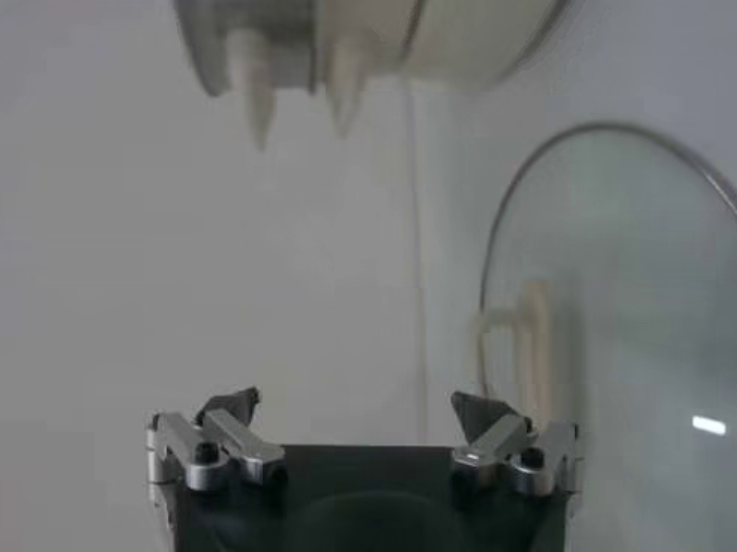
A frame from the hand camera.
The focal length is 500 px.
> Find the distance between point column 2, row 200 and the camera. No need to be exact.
61 centimeters.
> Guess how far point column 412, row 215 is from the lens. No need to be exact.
65 centimeters.
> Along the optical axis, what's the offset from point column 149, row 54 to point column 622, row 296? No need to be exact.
-34 centimeters.
